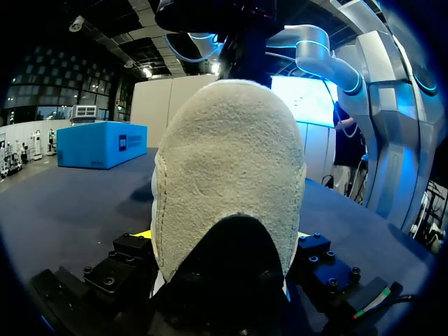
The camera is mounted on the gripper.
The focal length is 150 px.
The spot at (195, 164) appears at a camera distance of 0.067 meters.
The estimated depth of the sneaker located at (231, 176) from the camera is 0.066 meters.
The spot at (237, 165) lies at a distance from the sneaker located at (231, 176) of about 0.006 meters.
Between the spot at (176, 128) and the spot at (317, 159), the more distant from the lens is the spot at (317, 159).
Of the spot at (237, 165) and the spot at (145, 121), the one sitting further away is the spot at (145, 121).
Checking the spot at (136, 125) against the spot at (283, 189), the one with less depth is the spot at (283, 189).
